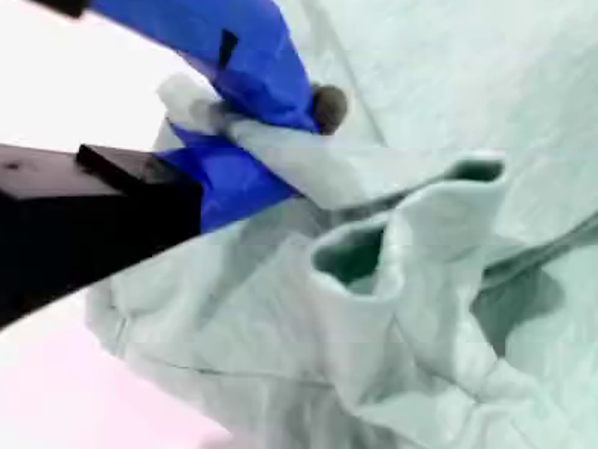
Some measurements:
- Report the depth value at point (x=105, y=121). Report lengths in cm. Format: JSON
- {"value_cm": 19.3}
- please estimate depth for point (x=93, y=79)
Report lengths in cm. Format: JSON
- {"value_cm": 20.3}
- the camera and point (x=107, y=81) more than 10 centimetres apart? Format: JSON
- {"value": true}
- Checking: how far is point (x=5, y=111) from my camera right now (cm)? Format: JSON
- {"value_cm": 23.8}
